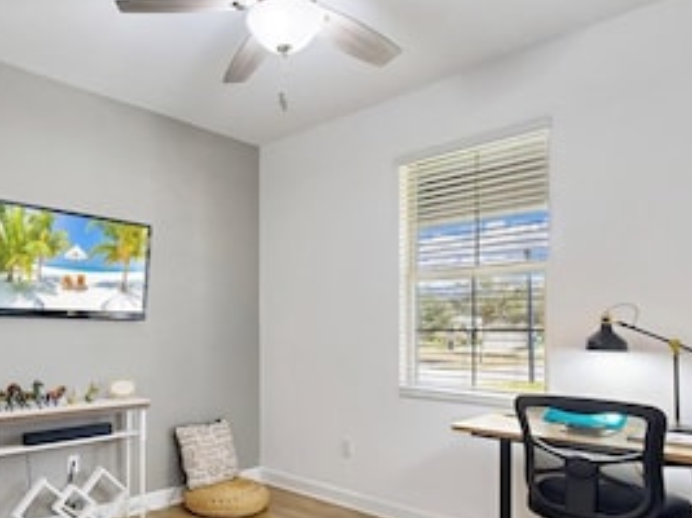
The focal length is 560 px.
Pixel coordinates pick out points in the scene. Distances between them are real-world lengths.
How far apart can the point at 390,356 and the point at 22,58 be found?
2.73 metres

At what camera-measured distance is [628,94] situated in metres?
3.06

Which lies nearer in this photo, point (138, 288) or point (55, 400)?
point (55, 400)

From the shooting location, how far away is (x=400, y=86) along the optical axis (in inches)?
144

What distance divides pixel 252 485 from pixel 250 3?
285 cm

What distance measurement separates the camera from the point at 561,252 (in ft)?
10.3

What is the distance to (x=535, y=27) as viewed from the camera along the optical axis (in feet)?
10.3

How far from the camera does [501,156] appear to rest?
3.45 m

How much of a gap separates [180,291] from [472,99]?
6.98 feet

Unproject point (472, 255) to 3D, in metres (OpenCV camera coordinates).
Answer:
(0.66, 0.01, 3.50)

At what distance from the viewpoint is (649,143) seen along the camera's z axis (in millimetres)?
2982

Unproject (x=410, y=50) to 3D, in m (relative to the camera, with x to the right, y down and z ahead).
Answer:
(0.26, -1.05, 3.24)

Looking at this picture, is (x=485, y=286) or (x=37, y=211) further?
(x=485, y=286)

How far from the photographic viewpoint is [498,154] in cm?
346

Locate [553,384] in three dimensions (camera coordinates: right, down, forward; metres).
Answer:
(0.98, 0.66, 3.05)

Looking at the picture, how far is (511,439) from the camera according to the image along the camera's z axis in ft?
8.48

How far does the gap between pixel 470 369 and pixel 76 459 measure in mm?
2381

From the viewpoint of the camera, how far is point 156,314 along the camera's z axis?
3.57m

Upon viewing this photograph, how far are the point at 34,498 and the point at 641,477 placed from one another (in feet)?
9.55

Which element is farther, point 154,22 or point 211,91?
point 211,91

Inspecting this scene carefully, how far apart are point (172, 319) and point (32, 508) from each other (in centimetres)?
147
